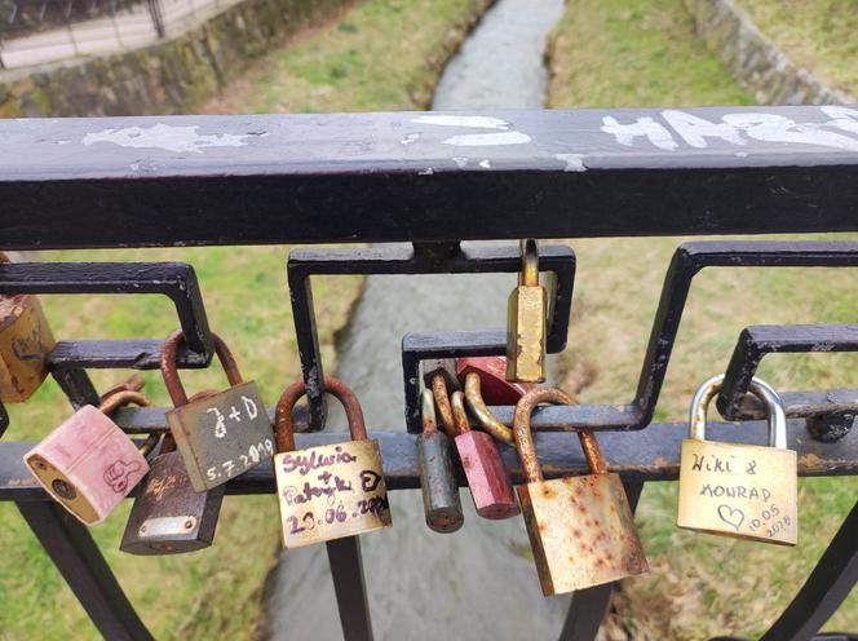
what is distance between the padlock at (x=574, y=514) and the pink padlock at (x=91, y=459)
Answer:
7.3 in.
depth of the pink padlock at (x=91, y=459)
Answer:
13.5 in.
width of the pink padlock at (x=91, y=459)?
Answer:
1.5 in.
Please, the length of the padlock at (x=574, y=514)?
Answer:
3.1 in.
